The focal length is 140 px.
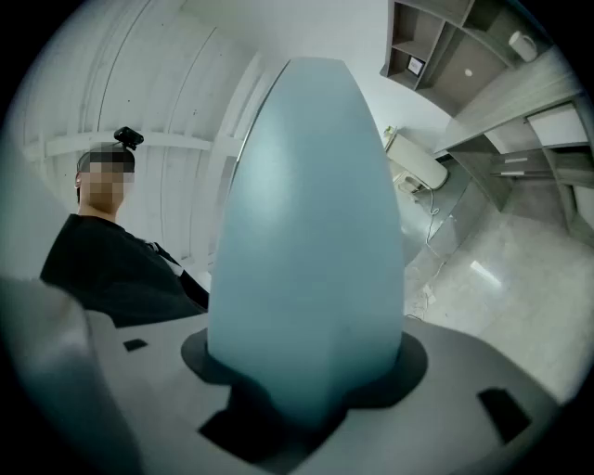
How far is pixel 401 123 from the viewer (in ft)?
3.856

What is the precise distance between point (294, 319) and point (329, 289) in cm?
2.0

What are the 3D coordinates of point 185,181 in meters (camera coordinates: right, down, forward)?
(-1.522, -0.751, 1.503)

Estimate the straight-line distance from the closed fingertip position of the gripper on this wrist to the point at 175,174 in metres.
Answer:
2.130

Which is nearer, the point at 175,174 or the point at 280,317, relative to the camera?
the point at 280,317

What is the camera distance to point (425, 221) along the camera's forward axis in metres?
1.219

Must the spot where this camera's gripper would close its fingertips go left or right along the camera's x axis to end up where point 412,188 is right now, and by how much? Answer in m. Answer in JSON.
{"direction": "right", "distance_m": 1.748}

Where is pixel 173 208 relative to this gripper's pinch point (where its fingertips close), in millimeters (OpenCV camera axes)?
(-1721, -453, 1422)

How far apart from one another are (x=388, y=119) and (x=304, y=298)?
2.204 metres

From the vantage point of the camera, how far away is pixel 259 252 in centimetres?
6.2

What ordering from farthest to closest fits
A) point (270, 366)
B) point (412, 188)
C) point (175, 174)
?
point (412, 188) → point (175, 174) → point (270, 366)

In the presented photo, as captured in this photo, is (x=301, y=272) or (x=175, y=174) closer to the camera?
(x=301, y=272)

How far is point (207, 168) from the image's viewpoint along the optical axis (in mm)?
1533

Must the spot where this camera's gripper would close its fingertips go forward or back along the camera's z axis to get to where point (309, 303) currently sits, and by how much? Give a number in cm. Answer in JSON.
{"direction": "back", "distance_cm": 4.9}

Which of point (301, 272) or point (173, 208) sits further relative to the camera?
point (173, 208)

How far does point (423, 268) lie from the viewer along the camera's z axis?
98.7cm

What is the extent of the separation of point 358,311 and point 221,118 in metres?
2.202

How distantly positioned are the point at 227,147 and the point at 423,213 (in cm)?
263.1

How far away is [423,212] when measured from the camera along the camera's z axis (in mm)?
1332

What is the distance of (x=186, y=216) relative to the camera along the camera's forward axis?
1.804 meters

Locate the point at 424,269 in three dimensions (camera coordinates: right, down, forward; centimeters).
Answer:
(111.9, 28.7, 98.7)

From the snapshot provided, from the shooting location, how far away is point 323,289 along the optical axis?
0.060m

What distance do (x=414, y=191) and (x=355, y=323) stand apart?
2.562 meters

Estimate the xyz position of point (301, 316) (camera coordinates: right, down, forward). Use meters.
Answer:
(0.001, 0.035, 0.057)

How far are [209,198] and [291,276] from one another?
229.0 cm

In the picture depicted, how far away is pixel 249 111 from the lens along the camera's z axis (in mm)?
1618

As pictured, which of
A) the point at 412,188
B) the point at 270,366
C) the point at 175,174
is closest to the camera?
the point at 270,366
